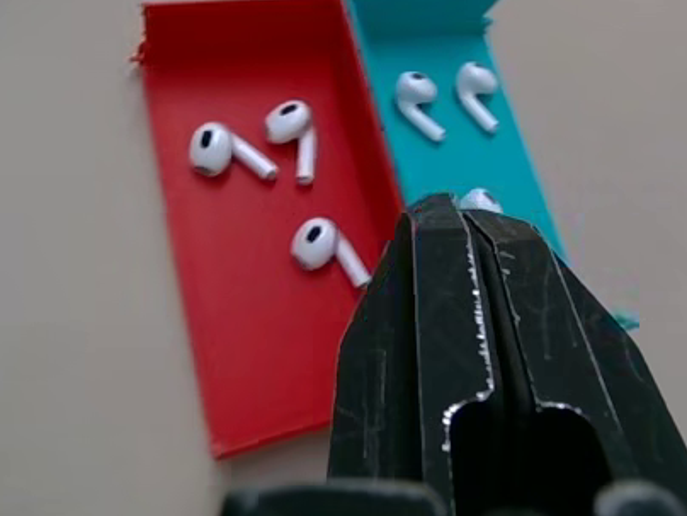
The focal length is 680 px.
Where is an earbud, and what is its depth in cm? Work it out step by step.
Position in the image: (317, 240)
Edge pixels: (316, 268), (347, 243)
Apparent span = sqrt((347 - 316)^2 + (268 - 243)^2) = 40 px
Real span: about 1.5 cm
Depth = focal length * real span / apparent span = 680 * 1.5 / 40 = 25.5 cm
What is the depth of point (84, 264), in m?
0.220
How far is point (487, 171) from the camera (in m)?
0.278
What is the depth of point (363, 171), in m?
0.253
